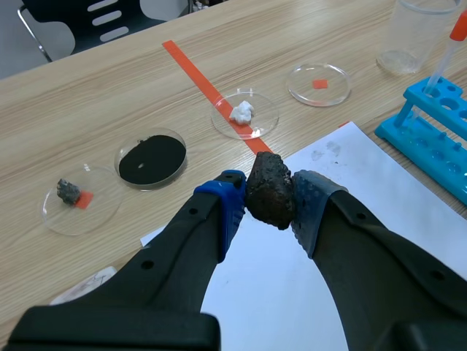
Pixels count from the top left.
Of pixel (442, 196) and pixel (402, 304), pixel (402, 304) is higher.
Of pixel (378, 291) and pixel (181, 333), pixel (378, 291) is lower.
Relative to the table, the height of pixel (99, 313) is 220 millimetres.
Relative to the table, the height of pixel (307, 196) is 172 millimetres.
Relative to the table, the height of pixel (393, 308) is 195 millimetres.
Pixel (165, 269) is 205 millimetres above the table.
